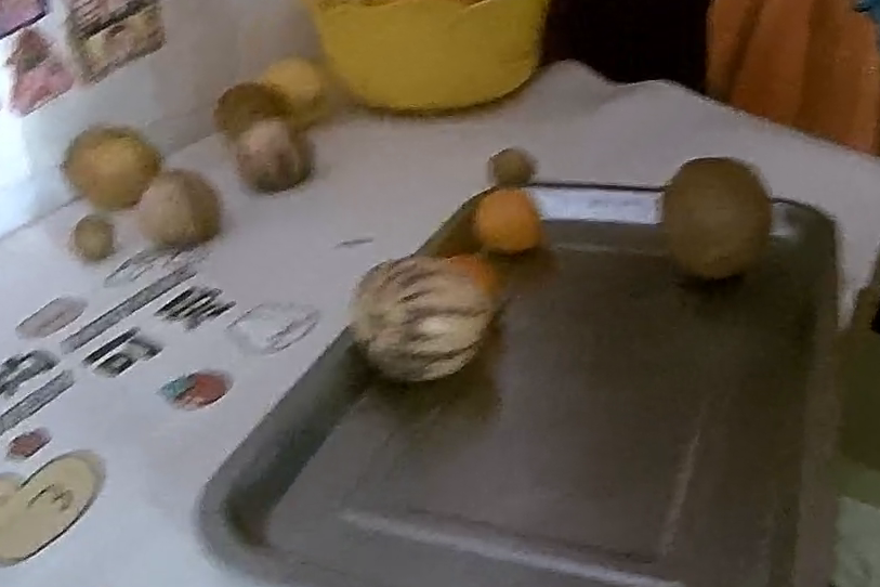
If the green-brown round fruit @ (720, 213) were mistakenly moved to exactly where the pale striped melon is, would it shift to the left or right?
a. left
b. right
a.

If this photo were cut into a left photo and a right photo, which one, left or right, would the green-brown round fruit @ (720, 213) mostly be missing from?
a. right
b. left
b.

With a dark bar growing down from the image's top, would the green-brown round fruit @ (720, 213) stay uncovered longer than the pale striped melon?
a. no
b. yes
a.

Going from the bottom of the image toward the top, which do you get to later: the green-brown round fruit @ (720, 213) or the pale striped melon?
a. the pale striped melon
b. the green-brown round fruit
b.

